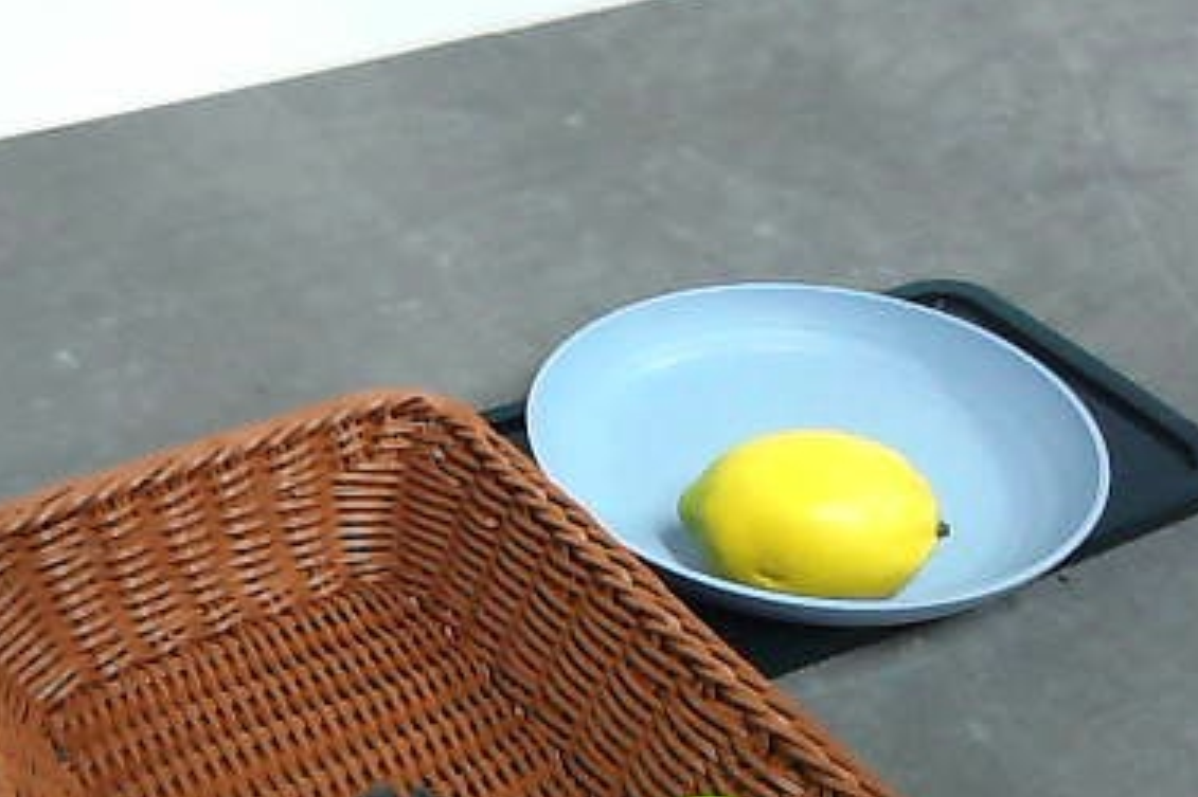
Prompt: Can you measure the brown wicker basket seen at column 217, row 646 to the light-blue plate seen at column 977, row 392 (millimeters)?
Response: 313mm

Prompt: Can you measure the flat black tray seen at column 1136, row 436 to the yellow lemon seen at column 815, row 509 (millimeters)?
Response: 195mm

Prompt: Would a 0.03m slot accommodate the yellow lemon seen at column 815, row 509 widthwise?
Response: no

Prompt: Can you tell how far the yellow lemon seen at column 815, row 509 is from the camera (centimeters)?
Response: 44.7cm

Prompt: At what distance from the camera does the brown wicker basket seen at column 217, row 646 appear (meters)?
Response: 0.467m

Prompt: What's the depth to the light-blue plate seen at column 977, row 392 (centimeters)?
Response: 56.2cm

